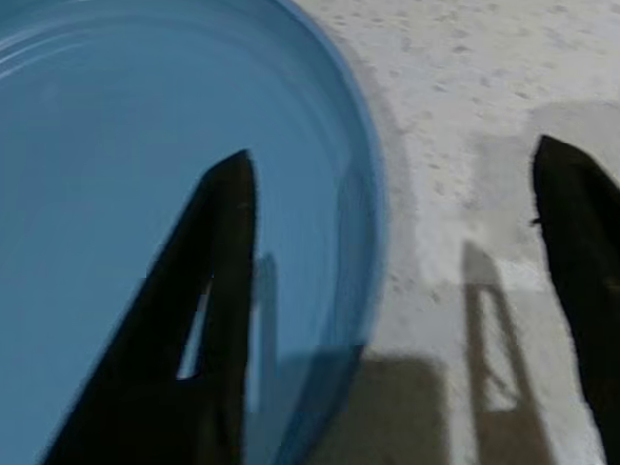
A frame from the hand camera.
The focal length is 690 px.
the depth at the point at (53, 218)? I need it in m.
0.235 metres
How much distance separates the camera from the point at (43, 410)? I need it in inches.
8.4 inches
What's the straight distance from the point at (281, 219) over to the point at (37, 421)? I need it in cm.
9.4 centimetres
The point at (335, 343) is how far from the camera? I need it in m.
0.188 metres
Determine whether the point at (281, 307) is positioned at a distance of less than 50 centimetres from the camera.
Yes
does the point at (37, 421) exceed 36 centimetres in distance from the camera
No
